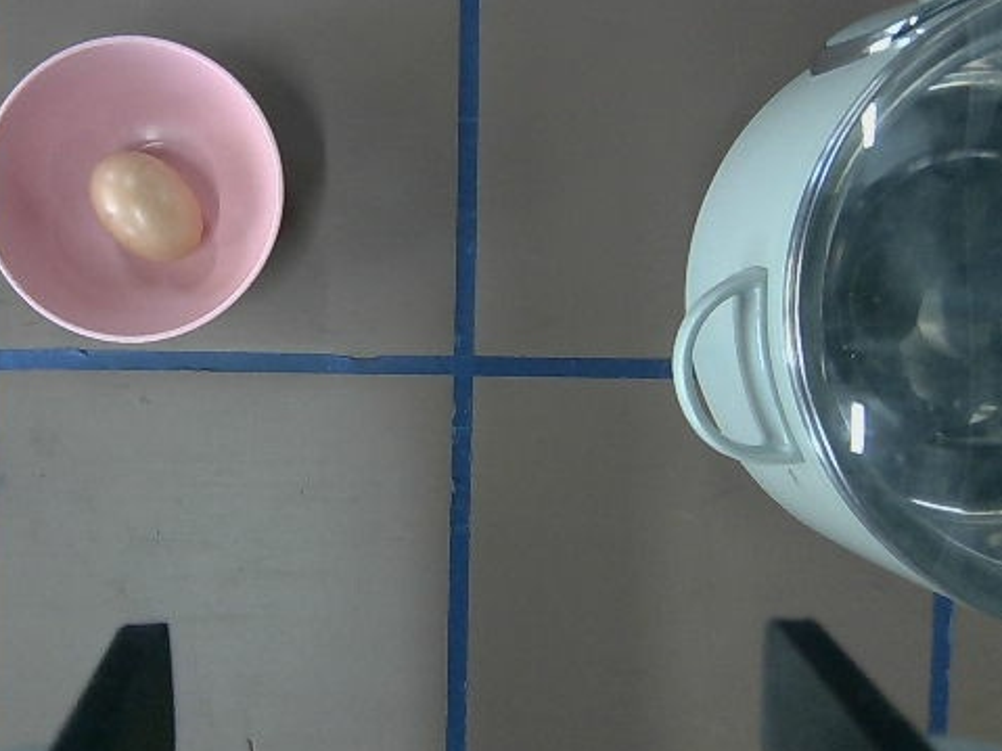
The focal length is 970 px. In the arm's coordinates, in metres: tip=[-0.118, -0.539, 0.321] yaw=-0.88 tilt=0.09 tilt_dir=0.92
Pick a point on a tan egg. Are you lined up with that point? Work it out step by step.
Tan egg: at (145, 203)
Spot straight below the gripper: (426, 403)
Offset right in the picture ≈ -0.131 m
Offset up in the picture ≈ 0.098 m
Picture right, in the arm's axes = (cos(yaw), sin(yaw)) = (cos(-0.88), sin(-0.88)) = (0.637, -0.771)
Picture up, in the arm's axes = (-sin(yaw), cos(yaw)) = (0.771, 0.637)
Move = offset right × picture right + offset up × picture up = -0.131 × (0.637, -0.771) + 0.098 × (0.771, 0.637) = (-0.008, 0.163) m
Goal = tip + move = (-0.118, -0.539) + (-0.008, 0.163) = (-0.126, -0.376) m
Distance to move = √((-0.008)² + 0.163²) = 0.163 m
Lined up (within 0.02 m)? 0.163 ≥ 0.02, so no
